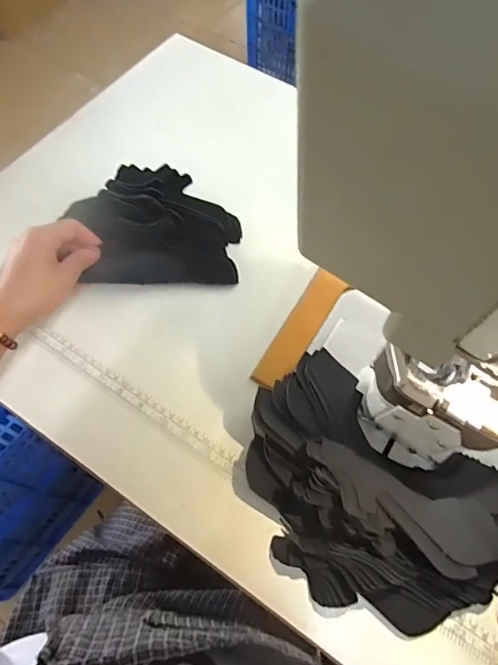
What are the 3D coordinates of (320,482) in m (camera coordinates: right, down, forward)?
(0.057, 0.118, 0.364)

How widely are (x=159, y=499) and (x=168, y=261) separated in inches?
9.16

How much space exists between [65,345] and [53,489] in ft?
1.764

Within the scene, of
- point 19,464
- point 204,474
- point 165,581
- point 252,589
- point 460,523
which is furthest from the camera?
point 19,464

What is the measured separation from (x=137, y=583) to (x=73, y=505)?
1.995 feet

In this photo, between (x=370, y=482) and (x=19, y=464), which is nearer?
(x=370, y=482)

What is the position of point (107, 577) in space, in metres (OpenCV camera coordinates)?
(-0.156, 0.272, 0.532)

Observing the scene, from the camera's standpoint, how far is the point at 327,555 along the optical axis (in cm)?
36.3

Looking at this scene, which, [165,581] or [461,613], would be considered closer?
[461,613]

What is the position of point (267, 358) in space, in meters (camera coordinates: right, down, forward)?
(0.020, 0.025, 0.464)

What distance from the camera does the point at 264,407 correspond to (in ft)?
1.319

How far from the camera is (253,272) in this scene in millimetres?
503

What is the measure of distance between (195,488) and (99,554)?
21.7 cm

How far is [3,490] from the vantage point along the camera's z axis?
81.6 cm

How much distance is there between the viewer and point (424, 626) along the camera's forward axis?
14.61 inches

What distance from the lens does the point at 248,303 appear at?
489mm

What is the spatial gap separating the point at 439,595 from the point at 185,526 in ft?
0.695

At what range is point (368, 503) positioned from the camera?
35.0 centimetres

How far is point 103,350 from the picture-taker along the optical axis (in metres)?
0.478

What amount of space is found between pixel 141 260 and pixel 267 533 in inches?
11.37

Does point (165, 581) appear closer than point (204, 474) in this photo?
No

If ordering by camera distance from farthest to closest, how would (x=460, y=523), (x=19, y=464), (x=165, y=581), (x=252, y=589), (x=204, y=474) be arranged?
(x=19, y=464), (x=165, y=581), (x=204, y=474), (x=252, y=589), (x=460, y=523)

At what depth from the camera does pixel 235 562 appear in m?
0.395
